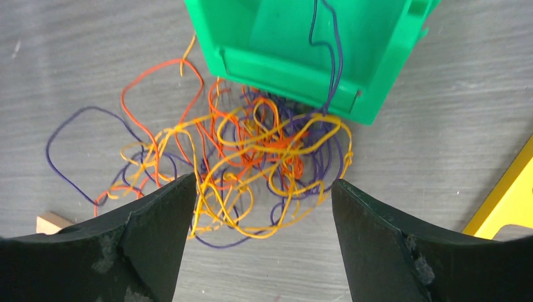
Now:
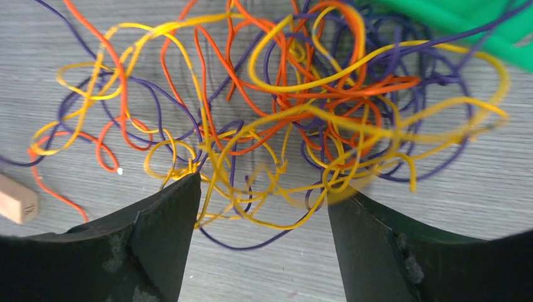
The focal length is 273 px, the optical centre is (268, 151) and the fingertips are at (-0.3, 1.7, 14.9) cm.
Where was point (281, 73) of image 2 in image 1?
[237, 136]
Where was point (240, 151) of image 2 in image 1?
[225, 186]
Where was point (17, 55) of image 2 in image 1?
[92, 141]
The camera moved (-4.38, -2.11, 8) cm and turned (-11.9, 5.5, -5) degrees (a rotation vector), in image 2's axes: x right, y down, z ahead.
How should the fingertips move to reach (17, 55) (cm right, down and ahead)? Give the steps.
Match in image 1: (92, 141)
Lens distortion: small
With the camera's turn undone = (92, 141) rotated by (11.9, -5.5, 5) degrees = (49, 62)
Shift in x = 49 − 17 = 32 px
Pixels from centre = 49 − 268 = -219 px
Depth = (focal length × move right − pixels from centre × move ahead) / shift = (273 × (-4.38) − (-219) × 8) / 32 = (-1195.74 − (-1752)) / 32 = 556.26 / 32 = 17.4 cm
Right of the camera ≈ -16.2 cm
Down from the camera ≈ -6.3 cm
From the fingertips = (right, down, depth) − fingertips = (-16.2, -6.3, 17.4) − (-0.3, 1.7, 14.9) = (-15.9, -8.0, 2.5) cm
Between the fingers? no
